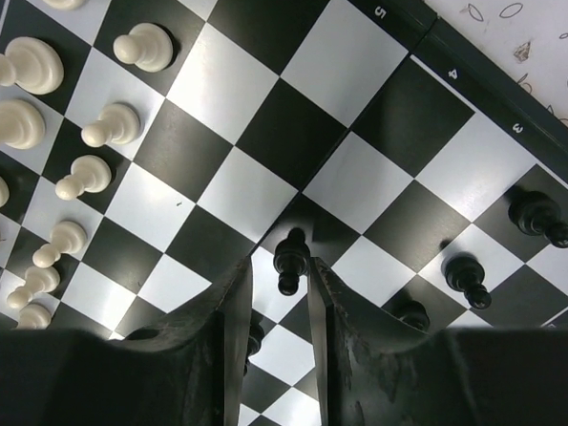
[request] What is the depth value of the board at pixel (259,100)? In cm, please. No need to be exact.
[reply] The range from the camera to the board at pixel (259,100) is 14 cm.
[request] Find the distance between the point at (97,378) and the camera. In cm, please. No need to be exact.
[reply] The point at (97,378) lies at roughly 4 cm from the camera.
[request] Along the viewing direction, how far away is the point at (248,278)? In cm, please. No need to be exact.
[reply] The distance between the lens and the point at (248,278) is 14 cm.
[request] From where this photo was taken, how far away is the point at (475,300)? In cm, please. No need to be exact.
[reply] The distance from the camera to the point at (475,300) is 14 cm.
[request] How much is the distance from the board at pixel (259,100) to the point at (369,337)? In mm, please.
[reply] The board at pixel (259,100) and the point at (369,337) are 98 mm apart.
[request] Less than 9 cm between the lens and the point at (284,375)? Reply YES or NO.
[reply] NO
